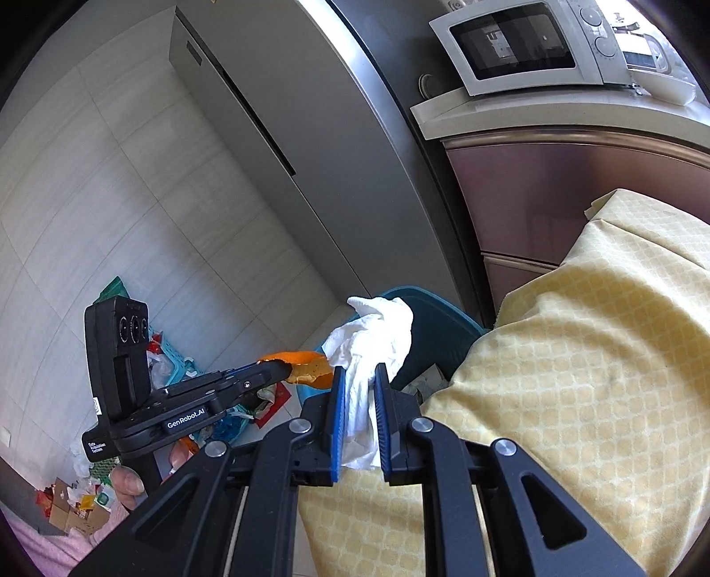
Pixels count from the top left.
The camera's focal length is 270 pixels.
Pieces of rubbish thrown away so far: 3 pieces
How far into the scene is the surface at (407,440), counting from the camera? In inches, please.
=> The surface at (407,440) sits about 3.0 in away.
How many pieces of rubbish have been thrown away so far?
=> 3 pieces
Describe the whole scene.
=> A gripper holds a crumpled white tissue or cloth above a teal bin in what looks like a kitchen, while another hand-held gripper reaches in from the left with something orange. A patterned yellow cloth covers a surface on the right, with a microwave on a counter behind it. A tall grey cabinet or fridge stands against the tiled area, and assorted items are piled at the lower left.
Looking at this photo, is the spot located at (306,369) or the crumpled white tissue located at (373,337) farther from where the picture was taken?
=> Farther: the spot located at (306,369)
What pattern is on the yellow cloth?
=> A grid of small rounded squares
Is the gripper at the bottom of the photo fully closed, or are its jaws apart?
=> Jaws apart, partly open
Can you tell how far the surface at (158,355) is from the camera? In inches, please.
=> I'd say 36.7 in.
